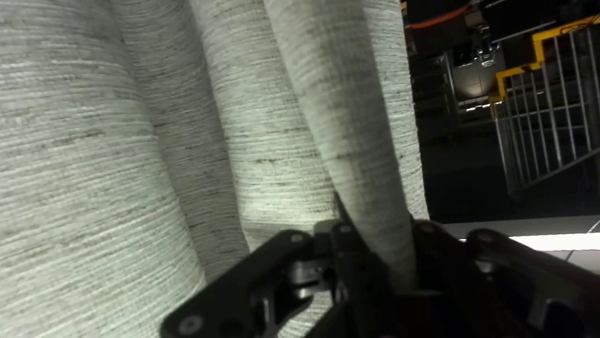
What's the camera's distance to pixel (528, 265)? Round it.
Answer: approximately 10 centimetres
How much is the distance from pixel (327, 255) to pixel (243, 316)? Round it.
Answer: approximately 4 centimetres
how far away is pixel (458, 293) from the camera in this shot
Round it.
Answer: approximately 9 centimetres
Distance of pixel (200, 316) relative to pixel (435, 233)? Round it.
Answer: approximately 8 centimetres
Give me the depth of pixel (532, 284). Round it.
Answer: approximately 10 centimetres
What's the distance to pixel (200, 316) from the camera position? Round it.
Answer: approximately 9 centimetres
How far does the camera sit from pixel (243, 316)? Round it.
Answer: approximately 9 centimetres
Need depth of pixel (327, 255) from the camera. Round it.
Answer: approximately 12 centimetres
